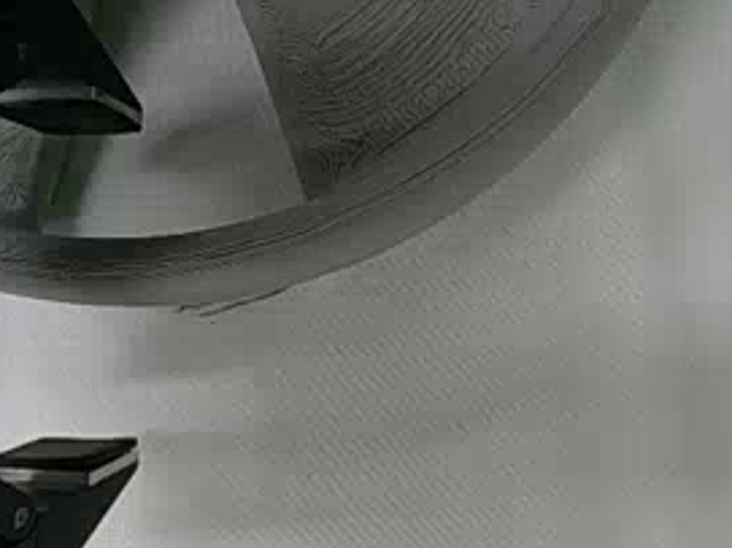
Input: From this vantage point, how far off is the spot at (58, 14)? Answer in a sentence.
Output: The spot at (58, 14) sits about 4.8 in away.
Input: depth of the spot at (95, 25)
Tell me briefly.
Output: Close to 7.4 in.
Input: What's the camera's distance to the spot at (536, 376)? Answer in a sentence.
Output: The spot at (536, 376) sits about 6.7 in away.
